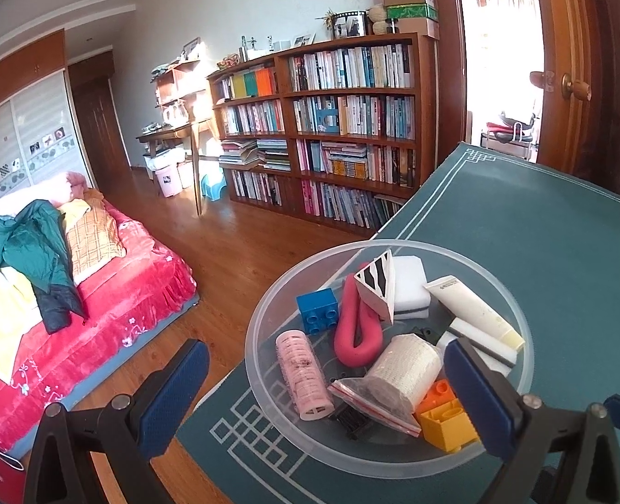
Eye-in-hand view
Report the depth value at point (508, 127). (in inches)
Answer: 83.1 inches
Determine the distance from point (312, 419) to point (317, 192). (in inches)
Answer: 63.5 inches
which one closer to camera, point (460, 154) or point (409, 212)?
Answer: Point (409, 212)
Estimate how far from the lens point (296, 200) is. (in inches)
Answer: 72.6 inches
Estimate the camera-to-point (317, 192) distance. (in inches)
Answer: 67.3 inches
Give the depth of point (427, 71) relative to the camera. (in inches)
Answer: 37.5 inches
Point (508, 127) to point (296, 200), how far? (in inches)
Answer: 88.9 inches
